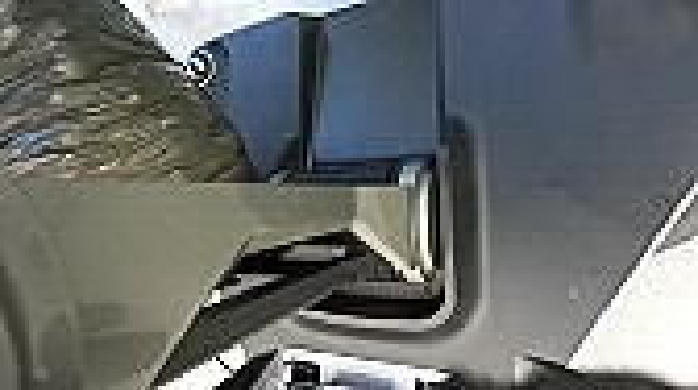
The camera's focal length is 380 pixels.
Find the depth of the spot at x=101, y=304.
Maybe 11.3 centimeters.

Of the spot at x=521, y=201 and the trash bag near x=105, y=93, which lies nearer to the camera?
The trash bag near x=105, y=93, by the look of it.

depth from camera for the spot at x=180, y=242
13.9 centimeters or so.

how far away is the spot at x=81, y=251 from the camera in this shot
The spot at x=81, y=251 sits about 11.0 centimeters away.

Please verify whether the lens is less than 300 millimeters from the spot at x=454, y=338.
nope

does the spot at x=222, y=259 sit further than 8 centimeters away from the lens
yep

